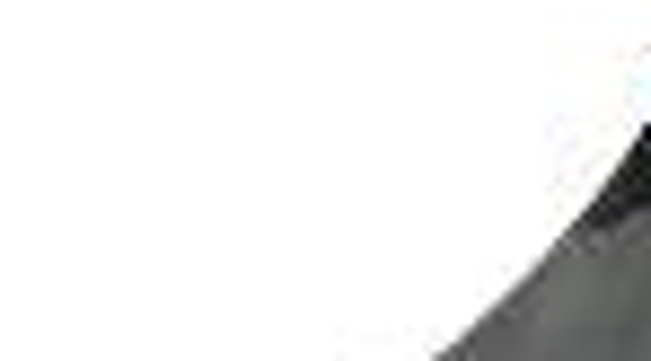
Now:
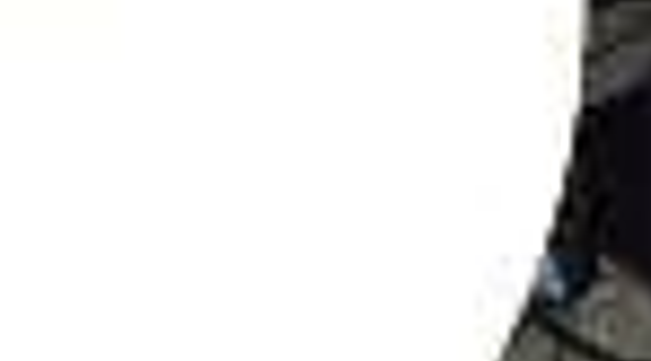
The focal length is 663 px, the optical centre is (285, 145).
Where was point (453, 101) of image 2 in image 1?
out of view
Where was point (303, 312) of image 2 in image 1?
out of view
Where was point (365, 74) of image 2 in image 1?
out of view
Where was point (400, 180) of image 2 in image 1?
out of view
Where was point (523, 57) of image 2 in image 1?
out of view
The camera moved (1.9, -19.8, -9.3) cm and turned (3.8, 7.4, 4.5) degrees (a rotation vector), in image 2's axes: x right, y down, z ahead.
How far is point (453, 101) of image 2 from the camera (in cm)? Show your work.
In image 1: out of view, so can't triangulate
Depth by eye ≈ 43.4 cm
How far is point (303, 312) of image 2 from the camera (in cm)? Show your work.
In image 1: out of view, so can't triangulate
Depth by eye ≈ 37.2 cm
